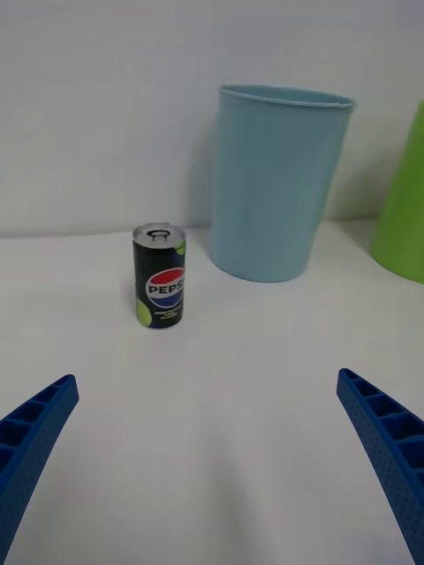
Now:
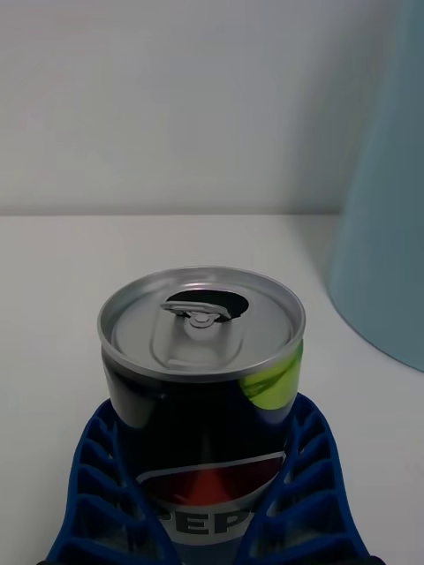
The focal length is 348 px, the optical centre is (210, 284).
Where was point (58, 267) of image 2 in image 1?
[65, 259]
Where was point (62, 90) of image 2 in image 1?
[64, 166]
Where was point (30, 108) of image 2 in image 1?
[44, 175]
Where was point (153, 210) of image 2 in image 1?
[112, 229]
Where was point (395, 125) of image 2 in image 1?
[220, 180]
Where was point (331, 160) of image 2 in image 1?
[206, 197]
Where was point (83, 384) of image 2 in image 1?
[101, 298]
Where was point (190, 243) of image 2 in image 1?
hidden
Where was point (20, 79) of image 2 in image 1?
[41, 161]
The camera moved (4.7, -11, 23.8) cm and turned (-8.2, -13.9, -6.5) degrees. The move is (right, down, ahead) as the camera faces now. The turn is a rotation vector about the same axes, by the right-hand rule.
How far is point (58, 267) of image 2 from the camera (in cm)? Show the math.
Same point in image 1: (65, 259)
Lens distortion: small
Corrected for the turn = (65, 259) rotated by (8.2, 13.9, 6.5) degrees = (161, 200)
Parallax in x = 161 - 58 = 103 px
Pixels from centre = 161 - 210 = -49 px
Depth = (focal length * move right - pixels from centre * move ahead) / parallax = (348 * 4.7 - (-49) * 23.8) / 103 = (1635.6 - (-1166.2)) / 103 = 2801.8 / 103 = 27.2 cm
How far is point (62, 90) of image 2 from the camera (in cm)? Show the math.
Same point in image 1: (64, 166)
Lens distortion: small
Corrected for the turn = (64, 166) rotated by (8.2, 13.9, 6.5) degrees = (167, 106)
Parallax in x = 167 - 62 = 105 px
Pixels from centre = 167 - 210 = -43 px
Depth = (focal length * move right - pixels from centre * move ahead) / parallax = (348 * 4.7 - (-43) * 23.8) / 105 = (1635.6 - (-1023.4)) / 105 = 2659 / 105 = 25.3 cm
